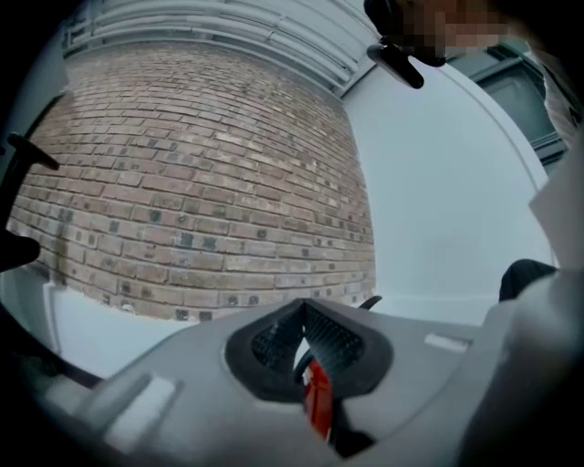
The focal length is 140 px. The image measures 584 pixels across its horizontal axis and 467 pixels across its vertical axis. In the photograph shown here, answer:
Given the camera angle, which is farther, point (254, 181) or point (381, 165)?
point (381, 165)

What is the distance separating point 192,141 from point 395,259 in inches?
47.81

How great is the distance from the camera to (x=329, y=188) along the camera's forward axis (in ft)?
2.473

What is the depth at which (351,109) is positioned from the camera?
1.180m

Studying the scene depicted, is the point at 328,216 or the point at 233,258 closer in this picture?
the point at 233,258

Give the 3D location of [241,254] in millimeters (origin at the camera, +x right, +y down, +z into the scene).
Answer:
(-190, 77, 450)

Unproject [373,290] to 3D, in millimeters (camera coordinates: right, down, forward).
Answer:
(503, 386, 792)

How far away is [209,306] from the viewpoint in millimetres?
360

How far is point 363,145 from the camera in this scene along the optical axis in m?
1.043

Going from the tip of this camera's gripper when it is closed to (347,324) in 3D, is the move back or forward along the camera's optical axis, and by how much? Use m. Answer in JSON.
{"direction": "back", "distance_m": 0.043}

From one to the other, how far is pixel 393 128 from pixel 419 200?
63.3cm

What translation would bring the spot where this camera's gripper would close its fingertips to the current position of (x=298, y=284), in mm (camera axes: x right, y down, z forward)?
(1, 160, 427)

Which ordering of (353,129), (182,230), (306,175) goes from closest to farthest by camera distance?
(182,230), (306,175), (353,129)

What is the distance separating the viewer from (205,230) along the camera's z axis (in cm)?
40.4

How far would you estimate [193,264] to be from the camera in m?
0.365

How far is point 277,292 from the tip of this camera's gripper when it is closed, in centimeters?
42.3

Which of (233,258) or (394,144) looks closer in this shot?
(233,258)

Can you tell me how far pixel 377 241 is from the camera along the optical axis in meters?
0.873

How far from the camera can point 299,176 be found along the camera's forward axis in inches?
25.85

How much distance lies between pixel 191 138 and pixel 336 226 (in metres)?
0.792

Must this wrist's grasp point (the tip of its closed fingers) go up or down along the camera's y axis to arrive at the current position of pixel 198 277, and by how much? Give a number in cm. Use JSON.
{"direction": "down", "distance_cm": 9.0}

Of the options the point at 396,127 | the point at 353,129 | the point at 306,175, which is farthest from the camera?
the point at 353,129

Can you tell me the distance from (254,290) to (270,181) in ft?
1.437

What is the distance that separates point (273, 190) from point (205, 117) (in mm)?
490

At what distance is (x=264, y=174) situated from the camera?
55.7cm

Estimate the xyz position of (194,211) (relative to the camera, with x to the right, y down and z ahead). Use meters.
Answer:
(-0.340, -0.069, 0.395)

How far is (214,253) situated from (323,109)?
138.6cm
